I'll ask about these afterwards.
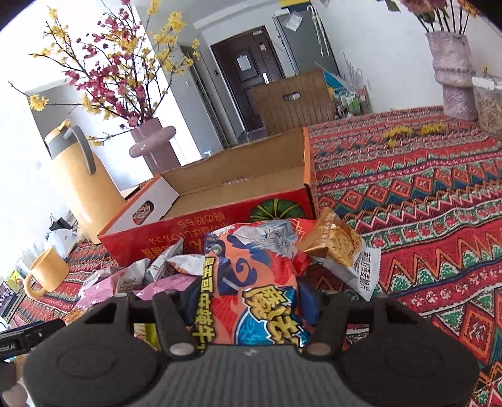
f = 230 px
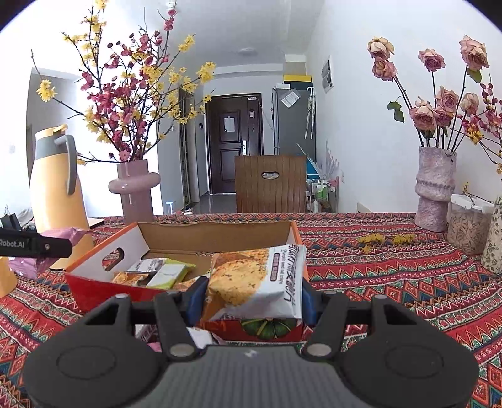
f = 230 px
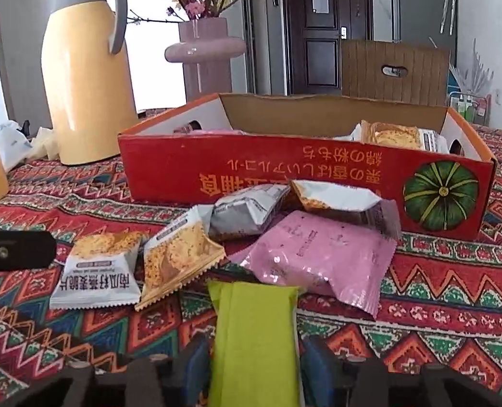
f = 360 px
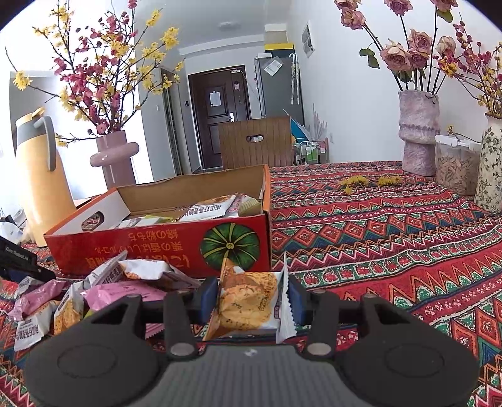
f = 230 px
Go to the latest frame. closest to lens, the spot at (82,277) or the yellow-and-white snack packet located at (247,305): yellow-and-white snack packet located at (247,305)
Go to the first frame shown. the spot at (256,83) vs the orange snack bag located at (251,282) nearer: orange snack bag located at (251,282)
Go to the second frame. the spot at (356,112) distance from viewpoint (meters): 1.4
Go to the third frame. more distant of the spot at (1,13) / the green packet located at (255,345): spot at (1,13)
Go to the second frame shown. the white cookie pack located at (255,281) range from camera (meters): 0.1
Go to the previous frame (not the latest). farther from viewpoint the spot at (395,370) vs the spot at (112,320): spot at (112,320)
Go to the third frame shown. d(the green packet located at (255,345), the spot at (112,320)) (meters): 0.1
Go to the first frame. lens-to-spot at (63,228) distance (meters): 1.8
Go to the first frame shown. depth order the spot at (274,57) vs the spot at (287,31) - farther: spot at (274,57)
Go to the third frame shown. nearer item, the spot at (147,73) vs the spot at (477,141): spot at (477,141)
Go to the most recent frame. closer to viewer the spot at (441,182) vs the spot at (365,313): spot at (365,313)
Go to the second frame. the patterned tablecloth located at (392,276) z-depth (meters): 0.3
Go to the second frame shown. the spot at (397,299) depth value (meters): 0.3
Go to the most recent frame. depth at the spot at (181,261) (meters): 0.2
